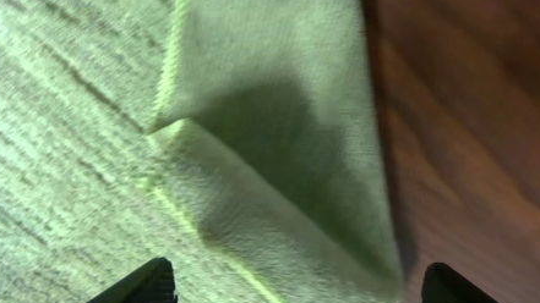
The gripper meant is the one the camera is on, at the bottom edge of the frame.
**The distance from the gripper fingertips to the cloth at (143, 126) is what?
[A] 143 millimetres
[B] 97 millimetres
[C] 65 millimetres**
[B] 97 millimetres

